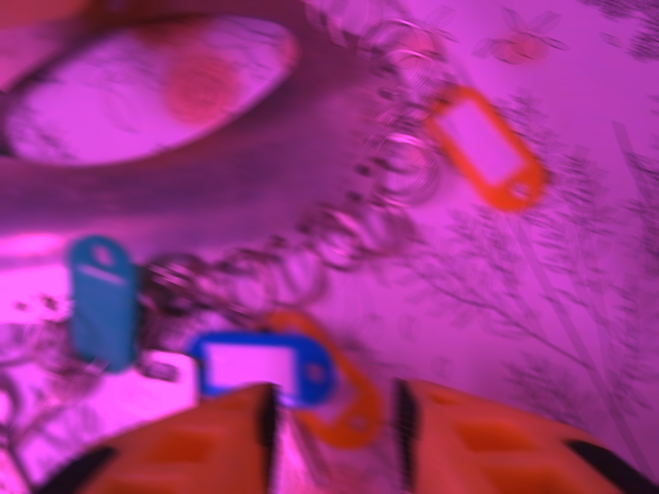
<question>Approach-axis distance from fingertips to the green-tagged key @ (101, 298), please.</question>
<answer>0.029 meters in the pointing direction.</answer>
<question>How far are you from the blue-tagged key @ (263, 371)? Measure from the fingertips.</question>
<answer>Looks like 0.034 meters.</answer>
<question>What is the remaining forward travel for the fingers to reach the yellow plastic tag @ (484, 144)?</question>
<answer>About 0.068 meters, forward only.</answer>
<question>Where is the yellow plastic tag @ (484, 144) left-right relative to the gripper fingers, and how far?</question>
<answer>0.051 meters right.</answer>
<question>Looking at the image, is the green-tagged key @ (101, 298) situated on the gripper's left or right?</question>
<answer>Left, that's it.</answer>
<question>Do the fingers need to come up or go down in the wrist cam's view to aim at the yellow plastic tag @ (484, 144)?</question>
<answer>The answer is up.</answer>
